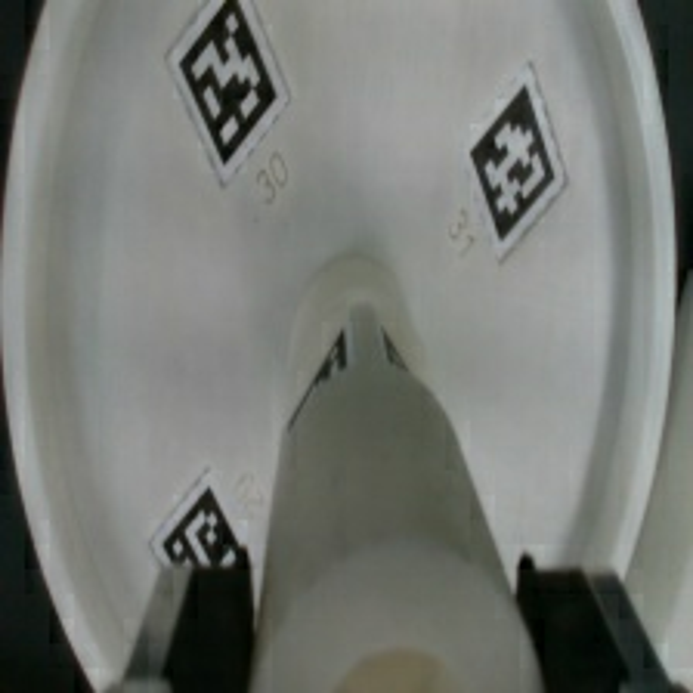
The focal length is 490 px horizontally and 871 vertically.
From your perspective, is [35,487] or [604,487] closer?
[35,487]

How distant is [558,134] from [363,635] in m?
0.126

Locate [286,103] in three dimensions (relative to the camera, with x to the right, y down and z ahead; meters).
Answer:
(-0.020, -0.040, 0.148)

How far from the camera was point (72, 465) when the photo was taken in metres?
0.162

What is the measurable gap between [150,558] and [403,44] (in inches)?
5.06

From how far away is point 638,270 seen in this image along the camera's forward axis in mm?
159

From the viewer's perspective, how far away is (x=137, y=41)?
0.143m

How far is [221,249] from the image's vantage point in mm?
154

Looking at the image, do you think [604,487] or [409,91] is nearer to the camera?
[409,91]

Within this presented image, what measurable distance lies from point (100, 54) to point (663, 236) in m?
0.172

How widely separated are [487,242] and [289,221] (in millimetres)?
64

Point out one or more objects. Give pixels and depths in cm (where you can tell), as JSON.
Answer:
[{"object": "leg", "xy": [378, 465]}, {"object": "disc", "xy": [341, 156], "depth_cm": 15.1}]

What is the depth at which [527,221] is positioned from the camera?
0.159 meters

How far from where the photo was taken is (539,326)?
16.6 centimetres

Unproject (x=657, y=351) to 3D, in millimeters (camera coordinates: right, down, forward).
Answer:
(99, 2, 159)

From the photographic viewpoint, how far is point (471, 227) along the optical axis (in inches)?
6.21

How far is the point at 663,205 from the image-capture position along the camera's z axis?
149mm
